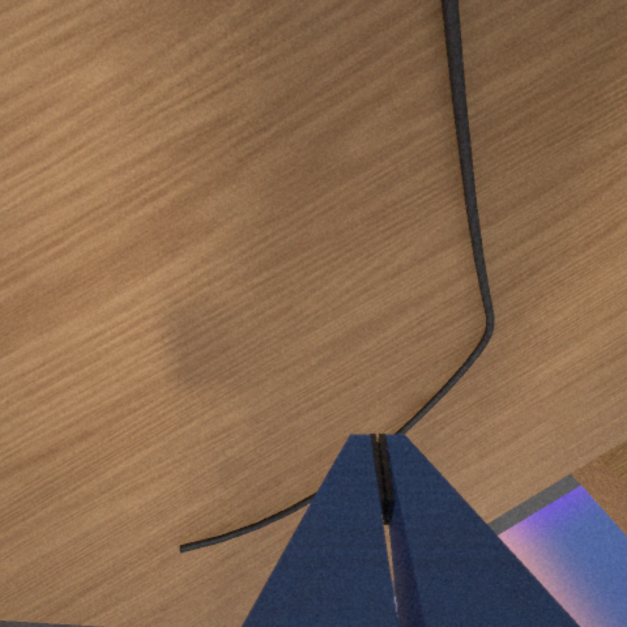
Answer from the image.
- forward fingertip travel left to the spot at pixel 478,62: 10.7 centimetres.
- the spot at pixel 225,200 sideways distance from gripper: 5.8 centimetres to the left.
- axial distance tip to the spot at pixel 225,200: 7.3 centimetres.
